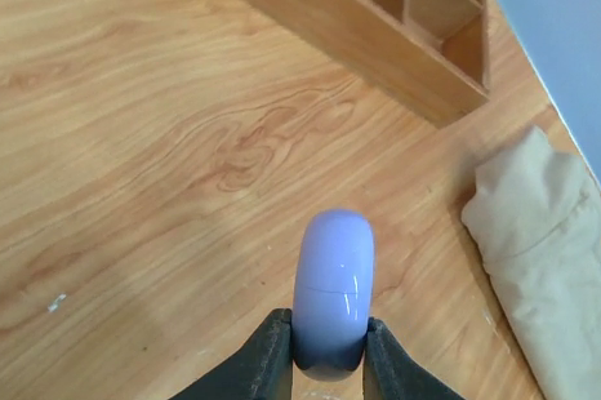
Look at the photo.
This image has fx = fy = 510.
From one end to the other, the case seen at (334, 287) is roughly 4 cm.
